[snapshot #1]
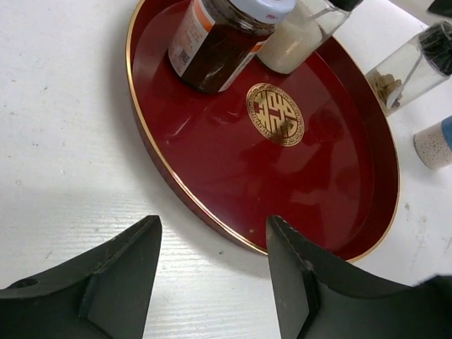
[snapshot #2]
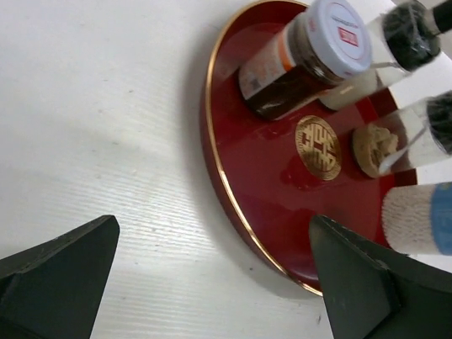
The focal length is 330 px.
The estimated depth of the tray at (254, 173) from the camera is twenty-eight centimetres.
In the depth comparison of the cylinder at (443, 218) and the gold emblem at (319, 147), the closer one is the cylinder.
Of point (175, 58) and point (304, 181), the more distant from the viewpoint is point (304, 181).
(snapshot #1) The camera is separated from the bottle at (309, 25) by thirty centimetres.
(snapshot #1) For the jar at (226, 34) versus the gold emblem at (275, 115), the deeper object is the gold emblem.
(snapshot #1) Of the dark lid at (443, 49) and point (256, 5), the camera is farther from the dark lid at (443, 49).
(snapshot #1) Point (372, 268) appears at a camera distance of thirty-one centimetres.
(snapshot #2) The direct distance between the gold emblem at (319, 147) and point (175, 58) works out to seventeen centimetres.
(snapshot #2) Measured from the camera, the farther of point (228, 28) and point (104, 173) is point (228, 28).
